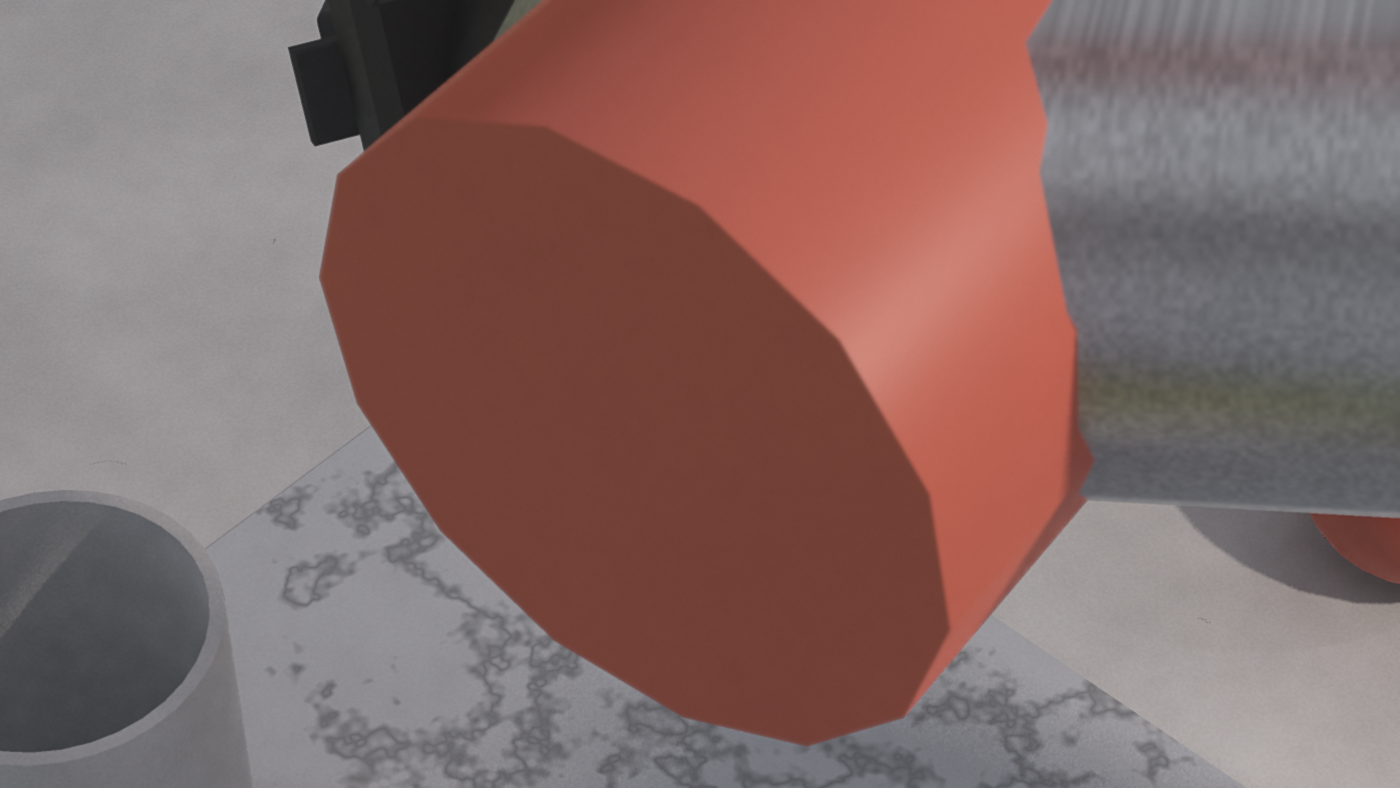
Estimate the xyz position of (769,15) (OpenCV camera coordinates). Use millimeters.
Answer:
(9, -47, 388)

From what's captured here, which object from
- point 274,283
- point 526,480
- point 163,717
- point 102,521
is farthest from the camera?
point 274,283

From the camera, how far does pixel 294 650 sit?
2.360 ft

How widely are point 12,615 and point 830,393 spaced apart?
326mm

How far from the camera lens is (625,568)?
42.3 cm

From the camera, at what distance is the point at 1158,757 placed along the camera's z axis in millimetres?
702

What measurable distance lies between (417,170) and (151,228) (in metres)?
0.43

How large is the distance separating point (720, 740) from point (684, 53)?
343mm

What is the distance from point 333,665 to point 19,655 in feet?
0.27

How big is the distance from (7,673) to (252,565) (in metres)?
0.09

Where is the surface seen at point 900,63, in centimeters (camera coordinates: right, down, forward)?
(2.5, -4.1, 38.5)

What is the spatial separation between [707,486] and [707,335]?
0.090 ft

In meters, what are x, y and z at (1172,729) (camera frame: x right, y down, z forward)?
(0.107, 0.076, 0.709)

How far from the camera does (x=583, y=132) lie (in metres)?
0.37

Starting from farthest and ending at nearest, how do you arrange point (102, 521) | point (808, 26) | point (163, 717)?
1. point (102, 521)
2. point (163, 717)
3. point (808, 26)

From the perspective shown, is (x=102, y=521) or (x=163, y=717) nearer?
(x=163, y=717)

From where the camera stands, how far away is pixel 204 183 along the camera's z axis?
2.713 feet

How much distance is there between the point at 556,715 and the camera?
2.322ft

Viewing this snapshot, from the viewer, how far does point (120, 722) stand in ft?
2.25

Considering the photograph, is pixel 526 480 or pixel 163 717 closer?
pixel 526 480

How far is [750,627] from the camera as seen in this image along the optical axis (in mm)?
413

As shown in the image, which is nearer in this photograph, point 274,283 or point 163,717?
point 163,717

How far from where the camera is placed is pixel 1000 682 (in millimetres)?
716
